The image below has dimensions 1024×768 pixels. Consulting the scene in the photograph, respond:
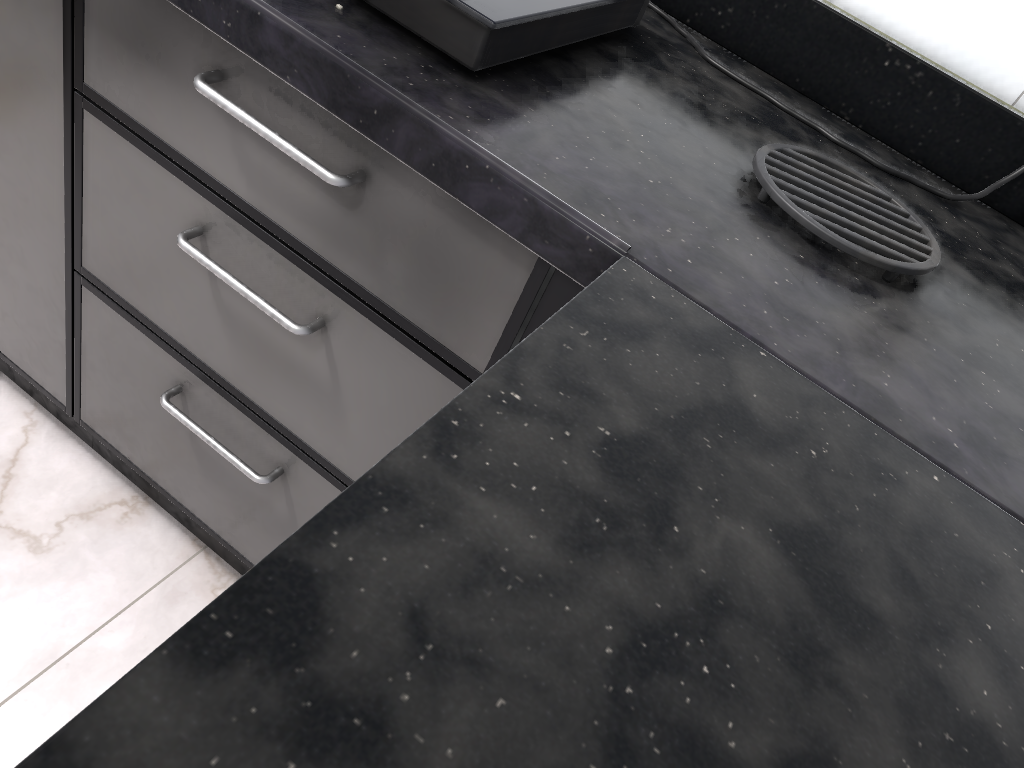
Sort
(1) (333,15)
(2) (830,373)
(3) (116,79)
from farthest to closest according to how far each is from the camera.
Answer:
(3) (116,79), (1) (333,15), (2) (830,373)

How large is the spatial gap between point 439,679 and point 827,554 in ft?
0.695

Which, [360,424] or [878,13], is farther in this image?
[878,13]

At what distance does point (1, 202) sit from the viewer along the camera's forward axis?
0.945 meters

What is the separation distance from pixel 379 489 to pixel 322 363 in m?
0.494

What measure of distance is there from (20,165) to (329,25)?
507mm

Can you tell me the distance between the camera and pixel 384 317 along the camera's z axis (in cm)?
71.5

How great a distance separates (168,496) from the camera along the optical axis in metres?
1.066

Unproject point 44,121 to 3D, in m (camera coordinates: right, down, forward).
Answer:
(-0.490, -0.275, 0.833)

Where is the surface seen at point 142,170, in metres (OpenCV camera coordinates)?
(-0.367, -0.212, 0.789)

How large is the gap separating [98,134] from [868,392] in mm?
751

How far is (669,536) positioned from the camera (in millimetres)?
353

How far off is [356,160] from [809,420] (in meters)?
0.408

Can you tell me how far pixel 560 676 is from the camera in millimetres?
285

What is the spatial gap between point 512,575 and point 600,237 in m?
0.280

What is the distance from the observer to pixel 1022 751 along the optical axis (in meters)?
0.340

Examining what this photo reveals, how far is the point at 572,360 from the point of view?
41.8cm

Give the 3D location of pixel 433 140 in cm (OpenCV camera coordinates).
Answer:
(-5.4, -16.9, 55.1)

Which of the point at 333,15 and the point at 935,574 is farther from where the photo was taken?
the point at 333,15

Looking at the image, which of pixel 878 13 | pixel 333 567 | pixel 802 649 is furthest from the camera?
pixel 878 13

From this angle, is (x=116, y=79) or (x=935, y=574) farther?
(x=116, y=79)

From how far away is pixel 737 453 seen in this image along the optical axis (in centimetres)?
41.3

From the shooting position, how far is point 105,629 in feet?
3.331
